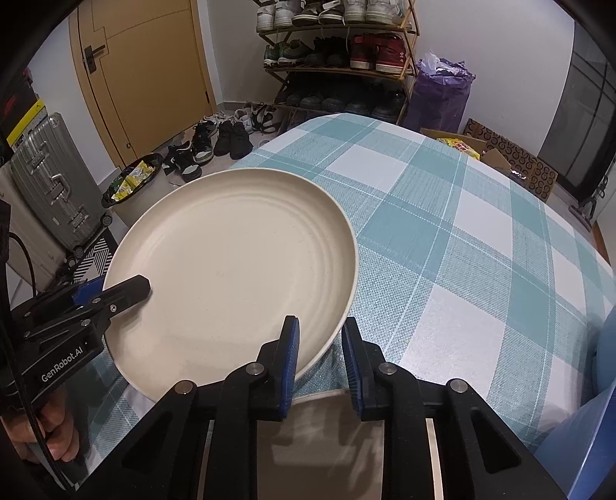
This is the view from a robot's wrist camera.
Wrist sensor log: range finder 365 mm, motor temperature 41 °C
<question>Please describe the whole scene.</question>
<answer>A cream plate is held tilted above a table, with another pale dish below it and something blue at the right edge. Behind the table are a rack of shoes, more shoes on the floor, a purple bag and a cardboard box. A silver suitcase stands on the left, near a brown door.</answer>
<question>What distance separates point (431, 331) from the camera in cm? Round it.</question>
<answer>15</answer>
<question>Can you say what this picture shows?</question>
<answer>Black grippers are at a table in a home, with one holding a cream-coloured plate by its edge.</answer>
<question>How far is the checked desk seen at (442, 215) away from point (145, 163) in cm? Round it.</question>
<answer>91</answer>
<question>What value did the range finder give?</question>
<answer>365 mm</answer>
<question>What depth would a depth sensor at the camera report for the checked desk seen at (442, 215) in cm? Round it.</question>
<answer>21</answer>
<question>If I'm looking through this camera, how far away is point (432, 179) in cm? Round it.</question>
<answer>24</answer>
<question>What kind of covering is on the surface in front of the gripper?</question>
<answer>It is a checked cloth in light blue and white.</answer>
